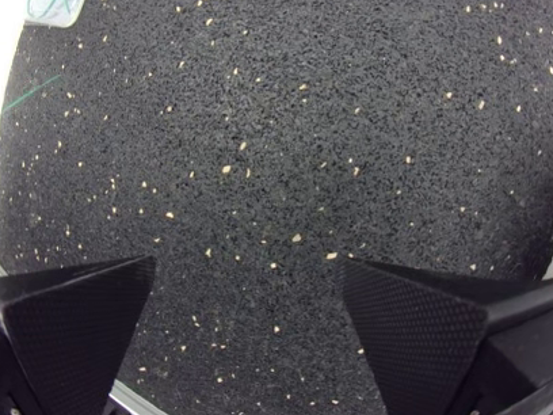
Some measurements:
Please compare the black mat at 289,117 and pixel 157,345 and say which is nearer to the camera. black mat at 289,117
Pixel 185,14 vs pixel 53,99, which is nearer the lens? pixel 185,14
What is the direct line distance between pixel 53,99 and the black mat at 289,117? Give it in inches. 9.7
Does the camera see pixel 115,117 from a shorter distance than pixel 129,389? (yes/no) yes
